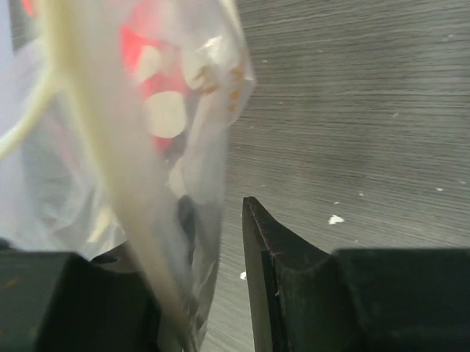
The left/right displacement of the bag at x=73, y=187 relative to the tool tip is 197 mm left.
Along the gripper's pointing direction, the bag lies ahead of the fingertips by 159 mm.
